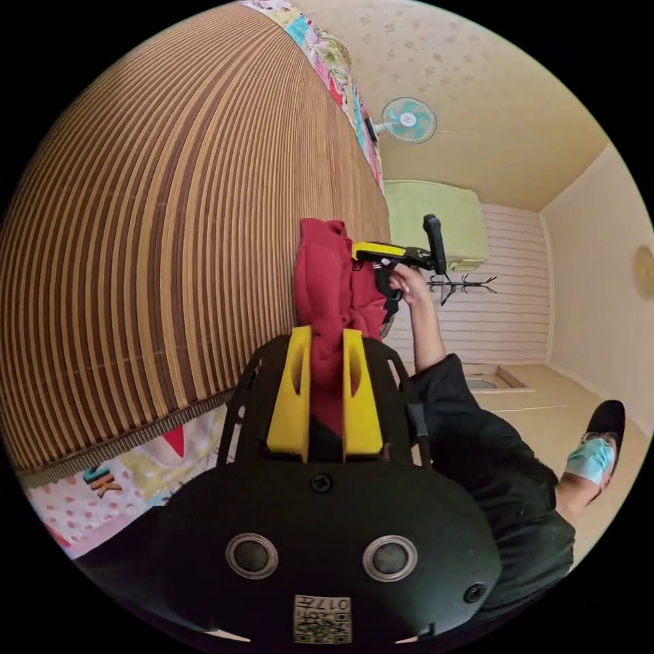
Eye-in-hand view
From the lens, the spot at (400, 239) is about 2.12m away.
In camera coordinates, the spot at (447, 210) has a depth of 1.85m.
The spot at (477, 214) and the spot at (295, 254) are 2.88m apart.
The spot at (450, 237) lies at a distance from the spot at (482, 238) of about 0.49m.
The scene depth at the spot at (450, 237) is 1.94m.
